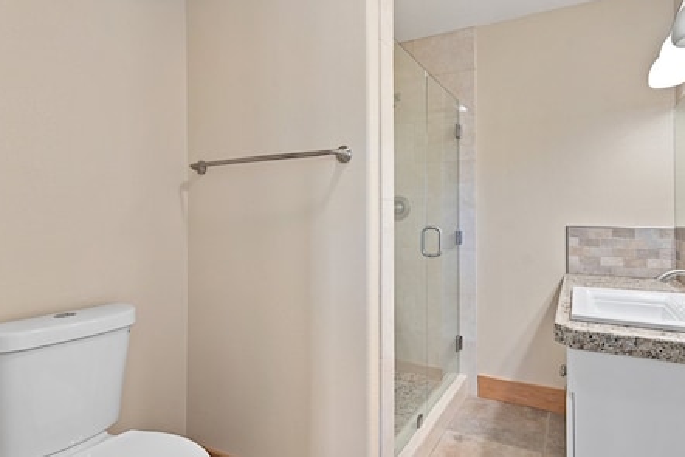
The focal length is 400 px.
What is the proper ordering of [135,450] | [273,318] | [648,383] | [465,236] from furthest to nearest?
[465,236] → [273,318] → [135,450] → [648,383]

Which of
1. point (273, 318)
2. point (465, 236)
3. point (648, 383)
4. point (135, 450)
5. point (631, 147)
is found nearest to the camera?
point (648, 383)

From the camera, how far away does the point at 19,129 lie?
1.38 meters

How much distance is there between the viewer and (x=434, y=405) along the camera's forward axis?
215 cm

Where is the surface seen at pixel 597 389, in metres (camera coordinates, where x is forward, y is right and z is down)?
(1.04, 0.69, 0.43)

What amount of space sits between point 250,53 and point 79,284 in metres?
1.06

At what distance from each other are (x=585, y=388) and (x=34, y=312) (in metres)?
1.70

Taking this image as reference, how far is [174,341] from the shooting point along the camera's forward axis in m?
1.83

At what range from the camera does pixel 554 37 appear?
2168mm

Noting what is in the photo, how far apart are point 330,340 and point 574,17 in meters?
2.16

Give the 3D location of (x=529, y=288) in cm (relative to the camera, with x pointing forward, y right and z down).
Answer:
(227, 110, 35)

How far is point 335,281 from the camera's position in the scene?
1.44m

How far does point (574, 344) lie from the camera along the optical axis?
1.05 m

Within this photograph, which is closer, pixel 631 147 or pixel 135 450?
pixel 135 450

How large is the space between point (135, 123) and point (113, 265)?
0.57m

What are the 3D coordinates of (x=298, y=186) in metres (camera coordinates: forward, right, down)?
(1.52, -0.16, -0.16)

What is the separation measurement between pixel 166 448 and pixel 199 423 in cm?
58

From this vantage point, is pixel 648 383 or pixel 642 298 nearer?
pixel 648 383

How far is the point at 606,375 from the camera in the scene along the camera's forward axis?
102cm

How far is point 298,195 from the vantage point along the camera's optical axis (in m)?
1.52

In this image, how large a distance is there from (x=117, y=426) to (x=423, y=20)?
2556 millimetres

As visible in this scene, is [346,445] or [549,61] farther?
[549,61]

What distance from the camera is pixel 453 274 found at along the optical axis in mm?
2470
